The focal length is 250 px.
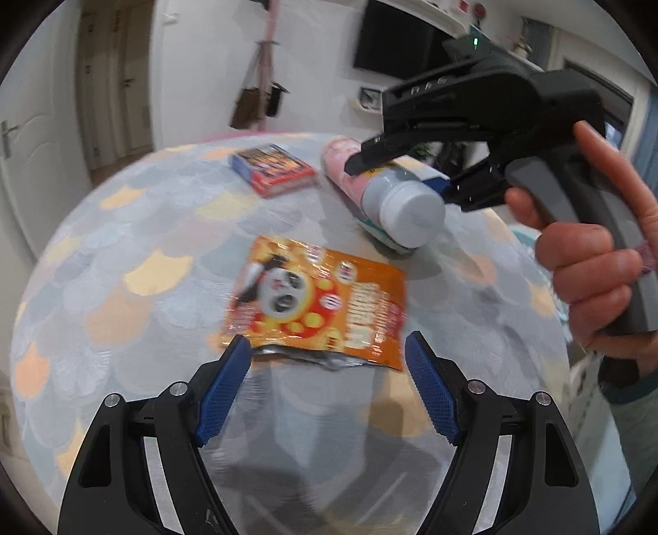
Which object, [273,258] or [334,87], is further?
[334,87]

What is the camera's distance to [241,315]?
0.438 ft

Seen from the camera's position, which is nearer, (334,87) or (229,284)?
(229,284)

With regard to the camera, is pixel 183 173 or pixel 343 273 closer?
pixel 343 273

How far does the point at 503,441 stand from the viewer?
105 mm

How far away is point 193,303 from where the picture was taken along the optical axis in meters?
0.141

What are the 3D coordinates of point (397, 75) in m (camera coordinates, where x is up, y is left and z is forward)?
(1.528, -0.526, 1.478)

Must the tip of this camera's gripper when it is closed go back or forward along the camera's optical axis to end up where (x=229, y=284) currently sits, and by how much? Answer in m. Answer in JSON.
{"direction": "forward", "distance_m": 0.025}

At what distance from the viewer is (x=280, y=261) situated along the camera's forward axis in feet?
0.502

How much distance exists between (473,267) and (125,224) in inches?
13.16

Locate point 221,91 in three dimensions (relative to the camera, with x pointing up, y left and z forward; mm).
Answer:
(1153, 688, 1195)

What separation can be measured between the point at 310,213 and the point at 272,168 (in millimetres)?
64

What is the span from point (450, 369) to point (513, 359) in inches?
4.79

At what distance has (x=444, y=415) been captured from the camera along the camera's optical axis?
0.223 ft

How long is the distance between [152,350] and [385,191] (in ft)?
0.555

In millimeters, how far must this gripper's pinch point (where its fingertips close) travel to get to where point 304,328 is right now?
14

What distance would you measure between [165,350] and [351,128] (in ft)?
6.736

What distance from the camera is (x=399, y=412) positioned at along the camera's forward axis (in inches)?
4.52

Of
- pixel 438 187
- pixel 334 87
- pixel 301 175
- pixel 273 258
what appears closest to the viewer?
pixel 273 258

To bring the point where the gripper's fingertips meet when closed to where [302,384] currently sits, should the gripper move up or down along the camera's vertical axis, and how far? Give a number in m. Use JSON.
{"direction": "down", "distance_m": 0.022}

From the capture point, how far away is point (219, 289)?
152mm

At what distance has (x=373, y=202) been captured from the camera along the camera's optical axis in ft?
0.511

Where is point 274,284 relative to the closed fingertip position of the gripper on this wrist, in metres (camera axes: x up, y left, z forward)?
(0.028, 0.031, 0.013)

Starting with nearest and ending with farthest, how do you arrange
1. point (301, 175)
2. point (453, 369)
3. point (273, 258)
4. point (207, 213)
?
point (453, 369) → point (273, 258) → point (207, 213) → point (301, 175)

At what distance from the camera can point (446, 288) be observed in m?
0.186

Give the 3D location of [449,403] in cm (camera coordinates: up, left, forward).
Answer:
(-4.2, -3.8, 6.6)

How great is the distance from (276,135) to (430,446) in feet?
1.413
